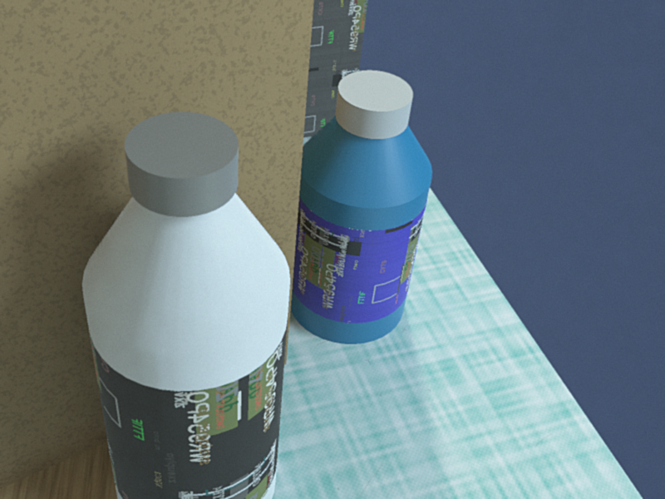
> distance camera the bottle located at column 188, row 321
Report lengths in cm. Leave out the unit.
23.2
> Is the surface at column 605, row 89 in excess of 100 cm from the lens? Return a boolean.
False
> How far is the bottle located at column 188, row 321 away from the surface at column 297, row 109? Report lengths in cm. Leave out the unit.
9.1
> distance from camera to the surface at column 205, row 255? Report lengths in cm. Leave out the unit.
23.0
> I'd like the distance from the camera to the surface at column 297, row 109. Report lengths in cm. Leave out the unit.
28.6
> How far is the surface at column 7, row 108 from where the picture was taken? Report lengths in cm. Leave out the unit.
22.6
